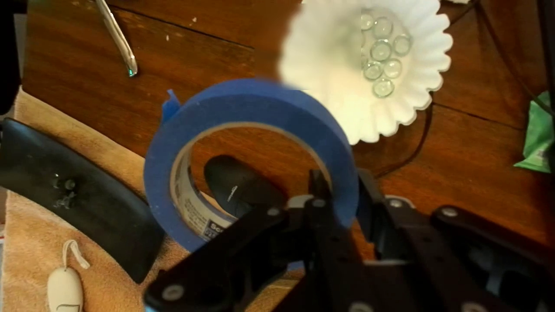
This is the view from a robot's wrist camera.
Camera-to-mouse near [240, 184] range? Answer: 36.7 centimetres
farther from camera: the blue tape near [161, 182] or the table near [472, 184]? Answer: the table
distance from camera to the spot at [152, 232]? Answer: 39.9 centimetres
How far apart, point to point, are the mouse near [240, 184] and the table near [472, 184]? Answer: 24.7 centimetres
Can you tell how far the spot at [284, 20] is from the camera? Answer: 34.0 centimetres
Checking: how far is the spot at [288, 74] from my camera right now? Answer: 30.2 centimetres
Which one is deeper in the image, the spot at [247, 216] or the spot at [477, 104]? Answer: the spot at [477, 104]
